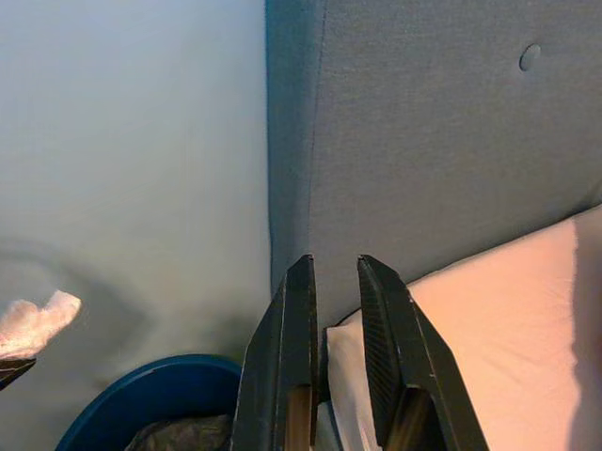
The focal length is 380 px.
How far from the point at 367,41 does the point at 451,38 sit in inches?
2.77

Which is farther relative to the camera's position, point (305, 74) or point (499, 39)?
point (499, 39)

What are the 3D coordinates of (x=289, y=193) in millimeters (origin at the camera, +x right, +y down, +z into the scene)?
(-10, -24, 325)

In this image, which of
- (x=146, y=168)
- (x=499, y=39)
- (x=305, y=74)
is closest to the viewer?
(x=305, y=74)

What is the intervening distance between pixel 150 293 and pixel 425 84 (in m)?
0.374

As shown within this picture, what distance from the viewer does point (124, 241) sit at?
0.391 meters

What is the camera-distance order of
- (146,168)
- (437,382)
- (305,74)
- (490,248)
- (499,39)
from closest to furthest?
(437,382)
(305,74)
(499,39)
(146,168)
(490,248)

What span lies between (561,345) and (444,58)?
32.4 cm

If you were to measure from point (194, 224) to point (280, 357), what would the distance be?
35.9 cm

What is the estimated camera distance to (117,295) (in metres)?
0.437

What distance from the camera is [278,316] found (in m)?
0.080

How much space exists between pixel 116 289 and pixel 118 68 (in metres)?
0.253

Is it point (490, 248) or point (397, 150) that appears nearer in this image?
point (397, 150)

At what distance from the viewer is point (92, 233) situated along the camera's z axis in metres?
0.369

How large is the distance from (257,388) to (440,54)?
0.919 feet

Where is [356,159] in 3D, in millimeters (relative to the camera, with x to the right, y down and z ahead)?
(45, -50, 310)

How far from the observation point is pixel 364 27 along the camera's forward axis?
23.9cm

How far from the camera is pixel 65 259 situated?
37.5 cm

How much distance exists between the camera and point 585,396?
36.0cm

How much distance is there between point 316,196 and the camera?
32.1cm

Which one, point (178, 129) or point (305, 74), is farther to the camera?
point (178, 129)

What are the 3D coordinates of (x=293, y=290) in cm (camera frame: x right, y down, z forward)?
(-0.2, 1.6, 8.6)

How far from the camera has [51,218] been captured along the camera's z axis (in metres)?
0.340
